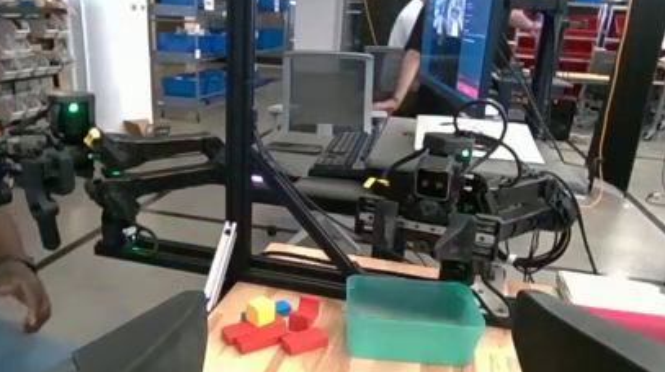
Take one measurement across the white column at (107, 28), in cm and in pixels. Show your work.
Physical span ≈ 47.4 cm
Edge pixels: (73, 31), (147, 25)
Span in the image = √((147 - 73)² + (31 - 25)²) = 74 px
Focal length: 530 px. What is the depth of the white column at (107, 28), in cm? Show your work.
Depth = focal length · physical span / span in the image = 530 · 47.4 / 74 = 339.5 cm
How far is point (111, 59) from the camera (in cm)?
349.6
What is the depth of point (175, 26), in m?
4.816
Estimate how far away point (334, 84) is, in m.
2.257
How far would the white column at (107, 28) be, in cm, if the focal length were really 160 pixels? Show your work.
Depth = focal length · physical span / span in the image = 160 · 47.4 / 74 = 102.5 cm
